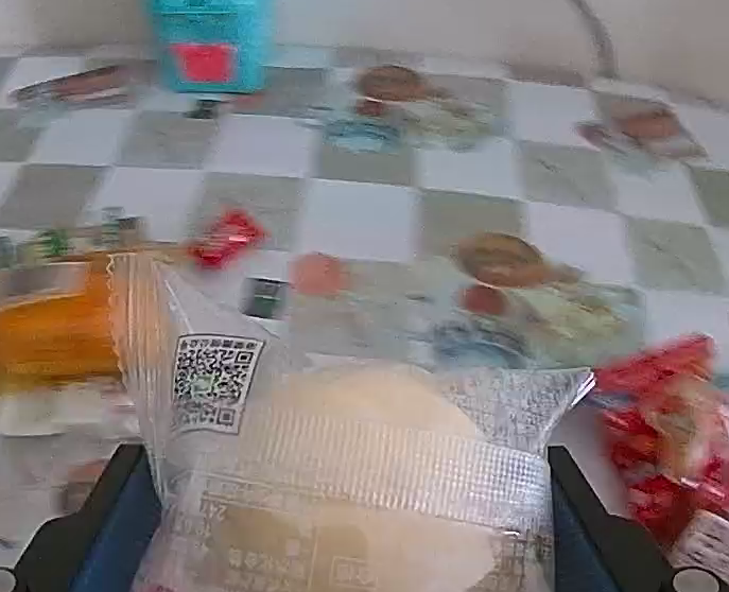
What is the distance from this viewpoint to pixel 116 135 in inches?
16.65

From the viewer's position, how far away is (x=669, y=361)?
11.13 inches

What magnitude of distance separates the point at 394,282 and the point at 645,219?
18.0cm

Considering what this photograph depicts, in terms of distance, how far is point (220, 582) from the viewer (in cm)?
9.1

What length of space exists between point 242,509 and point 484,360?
250 millimetres

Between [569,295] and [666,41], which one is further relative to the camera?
[666,41]

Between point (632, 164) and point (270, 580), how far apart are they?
421 millimetres

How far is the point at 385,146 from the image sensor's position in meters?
0.42

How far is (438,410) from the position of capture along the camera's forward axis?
0.354 ft

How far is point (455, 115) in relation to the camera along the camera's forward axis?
0.45 metres

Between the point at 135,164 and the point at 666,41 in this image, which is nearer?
the point at 135,164

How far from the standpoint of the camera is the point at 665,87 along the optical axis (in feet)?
1.63

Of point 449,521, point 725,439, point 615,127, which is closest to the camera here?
point 449,521

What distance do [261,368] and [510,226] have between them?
303 mm

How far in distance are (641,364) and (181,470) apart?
0.25 meters

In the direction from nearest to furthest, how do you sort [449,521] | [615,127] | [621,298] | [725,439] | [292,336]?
[449,521]
[725,439]
[292,336]
[621,298]
[615,127]

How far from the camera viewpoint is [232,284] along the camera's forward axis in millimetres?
350

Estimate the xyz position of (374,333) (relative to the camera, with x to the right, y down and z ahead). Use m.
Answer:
(0.005, 0.019, 0.336)

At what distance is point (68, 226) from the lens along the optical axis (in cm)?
36.9

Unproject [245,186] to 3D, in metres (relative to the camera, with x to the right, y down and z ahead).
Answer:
(-0.074, -0.068, 0.397)

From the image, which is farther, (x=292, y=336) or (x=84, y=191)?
(x=84, y=191)

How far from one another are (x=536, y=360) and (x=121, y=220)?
254 mm

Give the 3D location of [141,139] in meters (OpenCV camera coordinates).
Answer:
(-0.153, -0.108, 0.421)
